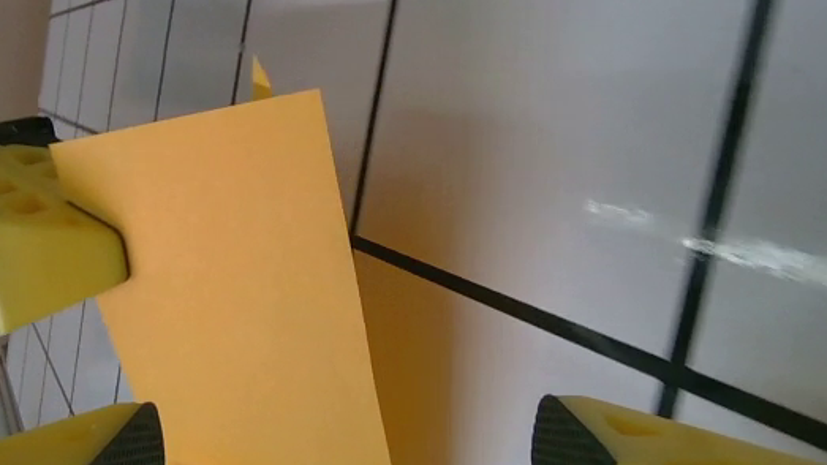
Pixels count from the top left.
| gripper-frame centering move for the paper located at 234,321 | 1.1 in left, 0.9 in down |
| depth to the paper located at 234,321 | 6.0 in |
